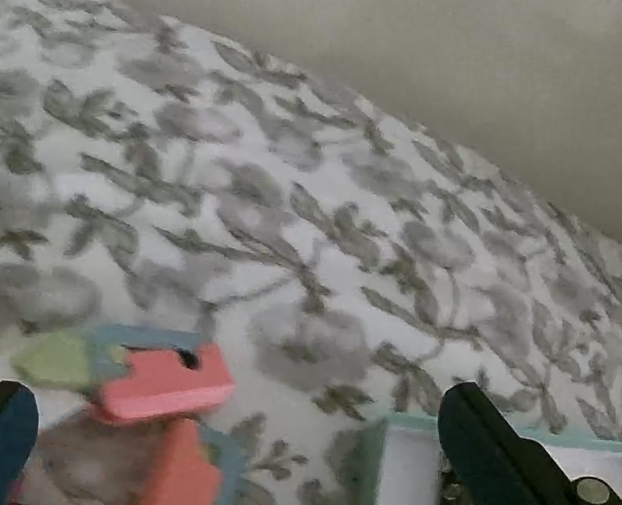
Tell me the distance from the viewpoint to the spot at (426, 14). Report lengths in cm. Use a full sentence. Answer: From the lens, the spot at (426, 14) is about 44.4 cm away.
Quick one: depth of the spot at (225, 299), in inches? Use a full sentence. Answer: The spot at (225, 299) appears at a camera distance of 11.1 in.
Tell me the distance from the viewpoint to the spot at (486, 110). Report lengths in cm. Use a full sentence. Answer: The spot at (486, 110) sits 50.5 cm from the camera.
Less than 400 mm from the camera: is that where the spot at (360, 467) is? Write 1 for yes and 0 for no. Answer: 1
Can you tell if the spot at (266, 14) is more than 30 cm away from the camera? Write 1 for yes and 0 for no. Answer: 1
